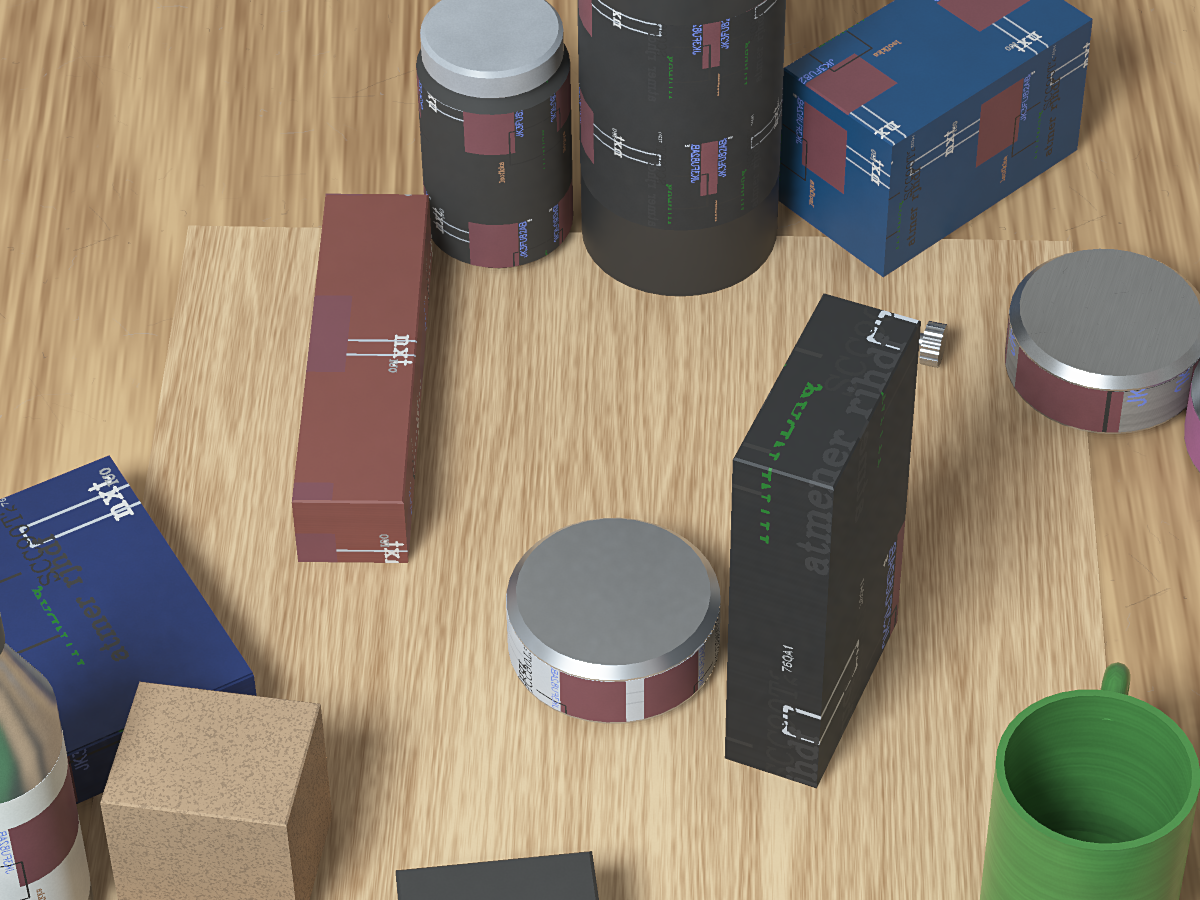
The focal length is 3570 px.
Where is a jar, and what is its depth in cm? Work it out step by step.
Pixel: (496, 129)
Endpoints: (420, 135), (571, 132)
Size in pixels = √((571 − 420)² + (135 − 132)²) = 151 px
Actual size ≈ 6.5 cm
Distance from the camera = focal length × actual size / size in pixels = 3570 × 6.5 / 151 = 153.7 cm
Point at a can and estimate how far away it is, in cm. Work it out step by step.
Pixel: (613, 620)
Endpoints: (507, 621), (719, 621)
Size in pixels = 719 − 507 = 212 px
Actual size ≈ 8.3 cm
Distance from the camera = focal length × actual size / size in pixels = 3570 × 8.3 / 212 = 139.8 cm
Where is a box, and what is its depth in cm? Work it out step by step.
Pixel: (364, 380)
Endpoints: (306, 373), (421, 382)
Size in pixels = √((421 − 306)² + (382 − 373)²) = 115 px
Actual size ≈ 4.8 cm
Distance from the camera = focal length × actual size / size in pixels = 3570 × 4.8 / 115 = 149.0 cm
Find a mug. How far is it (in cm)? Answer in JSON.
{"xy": [1093, 795], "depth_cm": 135.1}
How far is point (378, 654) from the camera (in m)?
1.44
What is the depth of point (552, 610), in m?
1.41
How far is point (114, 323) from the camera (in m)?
1.57
